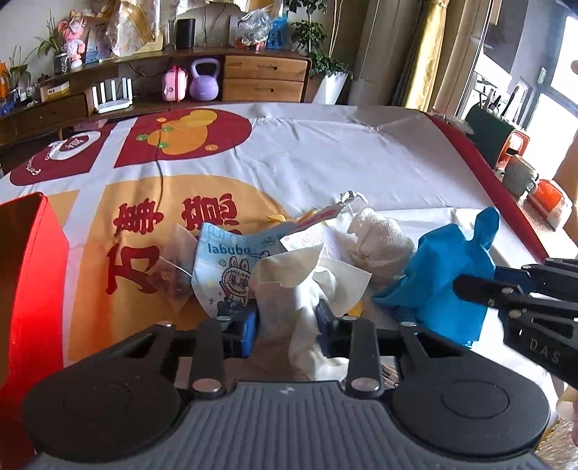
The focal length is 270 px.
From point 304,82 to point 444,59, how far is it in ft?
3.15

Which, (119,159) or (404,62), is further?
(404,62)

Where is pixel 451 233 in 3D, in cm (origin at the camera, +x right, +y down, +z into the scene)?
(12.3, -0.6, 17.5)

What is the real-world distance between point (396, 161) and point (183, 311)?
41.3 cm

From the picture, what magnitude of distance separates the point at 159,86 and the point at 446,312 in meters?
1.93

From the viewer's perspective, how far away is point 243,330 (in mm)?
98

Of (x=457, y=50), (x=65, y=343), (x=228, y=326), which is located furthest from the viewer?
(x=457, y=50)

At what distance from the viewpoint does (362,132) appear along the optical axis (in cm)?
49.9

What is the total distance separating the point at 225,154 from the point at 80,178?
0.21 metres

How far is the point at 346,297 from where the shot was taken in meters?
0.16

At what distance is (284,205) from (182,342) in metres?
0.23

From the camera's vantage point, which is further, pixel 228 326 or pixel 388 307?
pixel 388 307

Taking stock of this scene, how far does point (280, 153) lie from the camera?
1.250 feet

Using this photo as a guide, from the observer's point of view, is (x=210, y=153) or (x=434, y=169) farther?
(x=434, y=169)

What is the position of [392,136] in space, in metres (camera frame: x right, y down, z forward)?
(0.223, -0.220, 0.510)

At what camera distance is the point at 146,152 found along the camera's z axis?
1.118 ft

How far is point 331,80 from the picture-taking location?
1.52 m

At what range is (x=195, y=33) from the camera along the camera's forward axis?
130.8 centimetres

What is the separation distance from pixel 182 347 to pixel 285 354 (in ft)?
0.20

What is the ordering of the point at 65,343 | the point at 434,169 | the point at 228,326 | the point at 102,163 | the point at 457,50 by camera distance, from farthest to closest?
the point at 457,50, the point at 434,169, the point at 102,163, the point at 65,343, the point at 228,326

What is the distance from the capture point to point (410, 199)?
353 mm

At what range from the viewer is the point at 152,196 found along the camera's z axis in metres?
0.28

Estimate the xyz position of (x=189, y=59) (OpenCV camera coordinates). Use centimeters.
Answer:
(-57.5, -108.2, 127.1)
